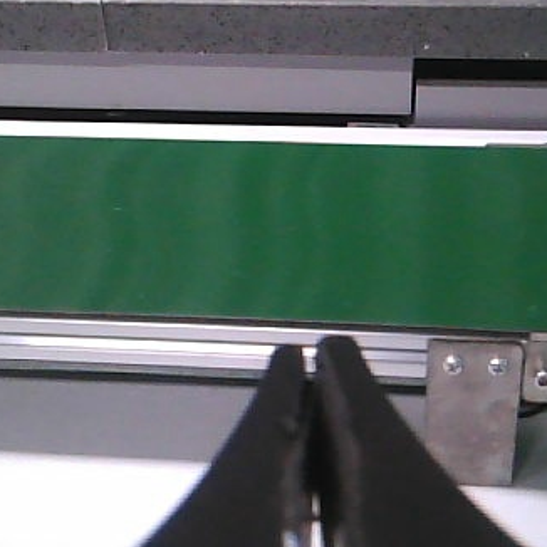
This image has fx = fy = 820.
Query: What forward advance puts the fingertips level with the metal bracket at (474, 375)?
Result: Estimated 0.157 m.
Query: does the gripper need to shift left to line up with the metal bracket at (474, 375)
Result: nope
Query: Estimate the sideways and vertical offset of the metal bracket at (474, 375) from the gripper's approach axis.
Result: Shift 0.056 m to the right and 0.100 m down.
